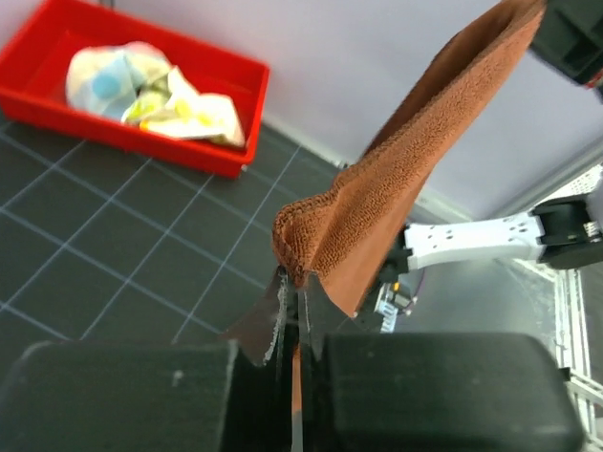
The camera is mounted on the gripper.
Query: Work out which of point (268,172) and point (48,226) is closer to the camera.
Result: point (48,226)
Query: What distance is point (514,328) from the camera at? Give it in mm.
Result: 788
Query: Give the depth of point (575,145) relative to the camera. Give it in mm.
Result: 717
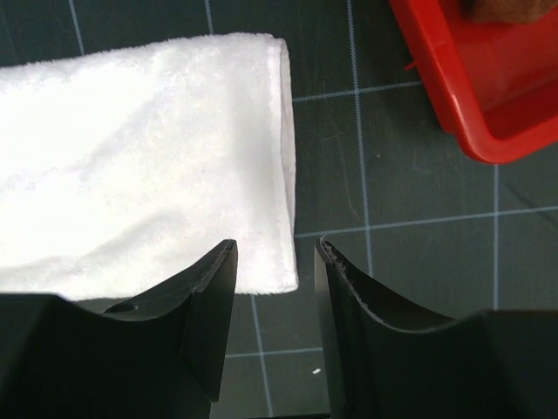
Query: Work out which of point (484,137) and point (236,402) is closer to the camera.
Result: point (484,137)
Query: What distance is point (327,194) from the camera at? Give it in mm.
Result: 279
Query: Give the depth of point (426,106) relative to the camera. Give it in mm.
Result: 260
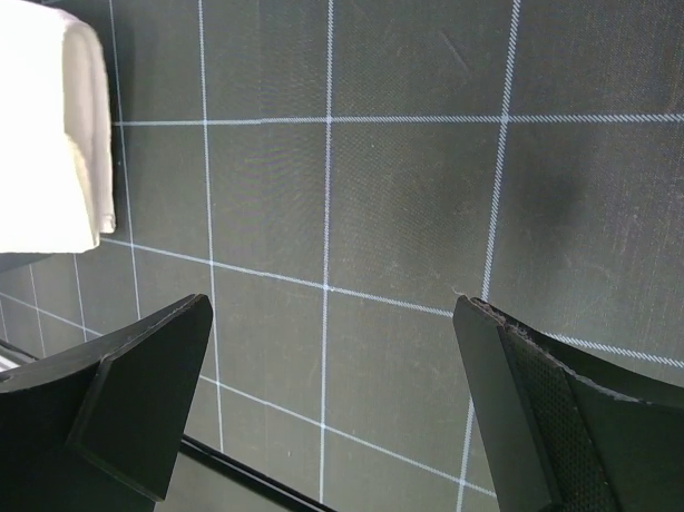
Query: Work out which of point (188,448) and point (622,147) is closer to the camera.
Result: point (622,147)
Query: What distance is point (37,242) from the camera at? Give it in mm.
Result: 362
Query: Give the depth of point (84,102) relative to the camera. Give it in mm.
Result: 333
